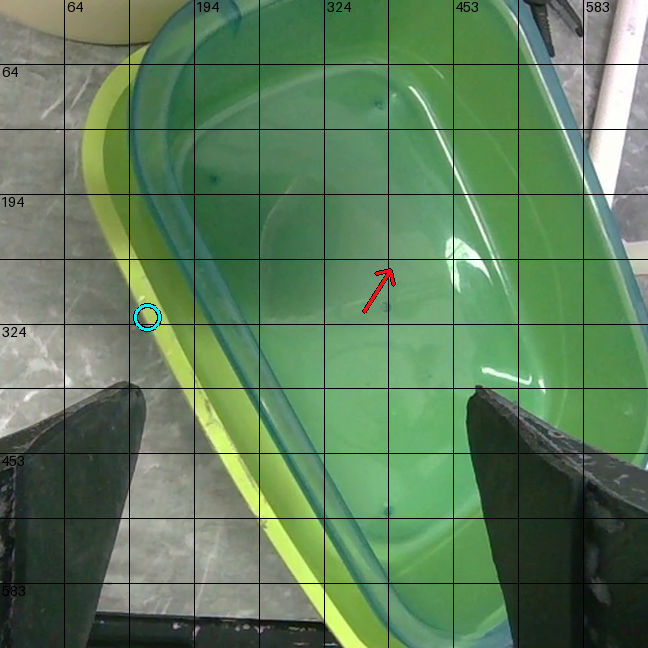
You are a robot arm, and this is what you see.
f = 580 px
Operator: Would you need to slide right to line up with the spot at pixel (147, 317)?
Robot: no
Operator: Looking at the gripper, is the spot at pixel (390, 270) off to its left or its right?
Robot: Right, judging by the image.
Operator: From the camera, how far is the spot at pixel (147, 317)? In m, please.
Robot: It's roughly 0.252 m from the lens.
